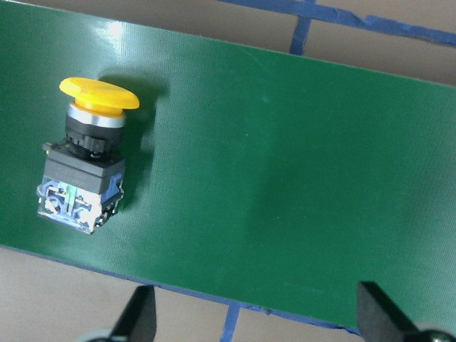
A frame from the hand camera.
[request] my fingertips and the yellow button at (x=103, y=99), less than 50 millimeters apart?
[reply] no
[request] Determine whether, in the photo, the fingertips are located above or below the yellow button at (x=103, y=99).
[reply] below
